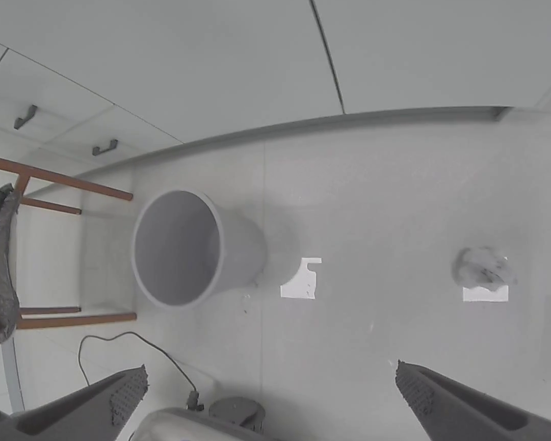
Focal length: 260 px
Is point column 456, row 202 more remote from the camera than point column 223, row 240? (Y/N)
Y
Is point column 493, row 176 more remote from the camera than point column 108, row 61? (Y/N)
Y
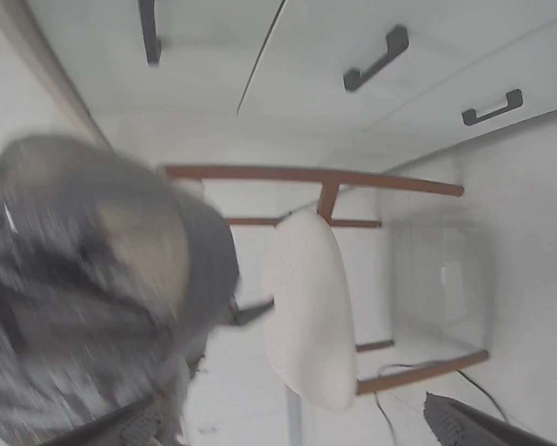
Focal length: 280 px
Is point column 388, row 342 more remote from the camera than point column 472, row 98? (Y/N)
Y
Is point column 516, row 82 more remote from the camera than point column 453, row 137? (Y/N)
N
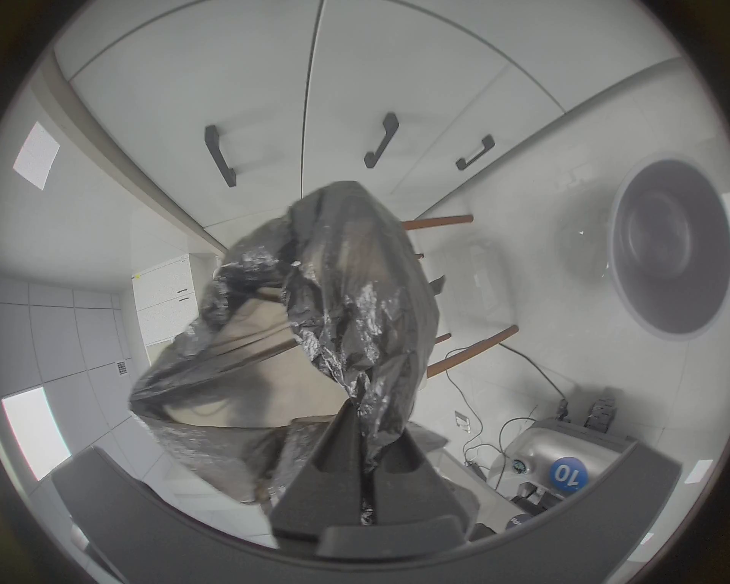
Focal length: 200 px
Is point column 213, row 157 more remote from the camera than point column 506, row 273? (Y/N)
N
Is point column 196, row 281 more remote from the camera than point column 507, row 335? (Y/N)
Y
